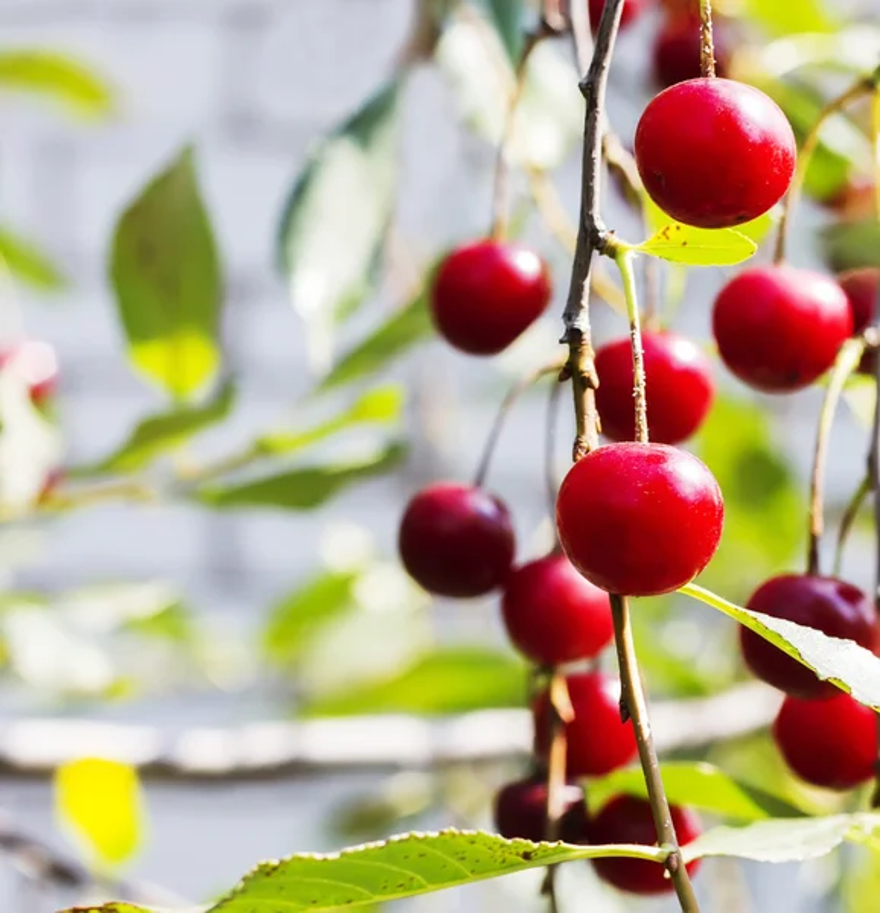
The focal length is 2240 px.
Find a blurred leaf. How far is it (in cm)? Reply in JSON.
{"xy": [341, 212], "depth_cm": 38.8}
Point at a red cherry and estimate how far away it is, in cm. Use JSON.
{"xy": [640, 518], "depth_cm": 26.6}
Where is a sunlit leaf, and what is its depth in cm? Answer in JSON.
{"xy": [169, 282], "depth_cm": 42.9}
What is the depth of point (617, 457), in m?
0.269
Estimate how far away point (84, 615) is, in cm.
47.5
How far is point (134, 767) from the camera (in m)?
0.458
